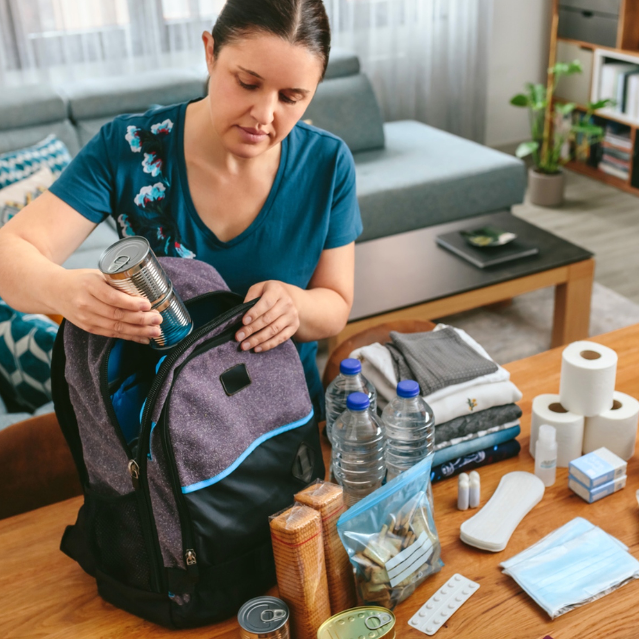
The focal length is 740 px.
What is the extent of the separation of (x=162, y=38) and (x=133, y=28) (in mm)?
159

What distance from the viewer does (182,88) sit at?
3.41 m

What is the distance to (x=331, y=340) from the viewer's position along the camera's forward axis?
242 cm

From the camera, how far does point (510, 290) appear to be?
250 cm

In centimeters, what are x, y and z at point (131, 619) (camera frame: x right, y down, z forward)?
(-23, 38, 92)

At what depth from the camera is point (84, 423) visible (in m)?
0.91

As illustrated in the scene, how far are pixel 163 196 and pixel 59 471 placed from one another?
1.67 ft

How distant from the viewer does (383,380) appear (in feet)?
3.85

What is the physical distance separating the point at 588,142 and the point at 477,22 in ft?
3.31

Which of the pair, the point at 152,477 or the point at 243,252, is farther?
the point at 243,252

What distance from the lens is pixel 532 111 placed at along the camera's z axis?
4.82 metres

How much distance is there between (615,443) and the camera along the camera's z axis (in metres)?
1.15

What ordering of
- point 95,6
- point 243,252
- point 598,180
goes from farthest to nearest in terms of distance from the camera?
1. point 598,180
2. point 95,6
3. point 243,252

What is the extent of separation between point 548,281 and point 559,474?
59.4 inches

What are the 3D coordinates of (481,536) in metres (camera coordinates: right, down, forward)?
(0.22, 0.29, 0.99)

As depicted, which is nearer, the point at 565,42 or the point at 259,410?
the point at 259,410

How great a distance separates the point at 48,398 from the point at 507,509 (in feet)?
3.83

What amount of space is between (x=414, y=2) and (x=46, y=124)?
235cm

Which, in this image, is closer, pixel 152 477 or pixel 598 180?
pixel 152 477

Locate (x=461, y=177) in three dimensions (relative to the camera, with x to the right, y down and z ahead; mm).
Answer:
(667, -664, 3453)

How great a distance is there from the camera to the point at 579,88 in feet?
15.1

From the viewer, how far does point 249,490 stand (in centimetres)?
88

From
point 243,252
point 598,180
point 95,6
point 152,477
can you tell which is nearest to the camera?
point 152,477
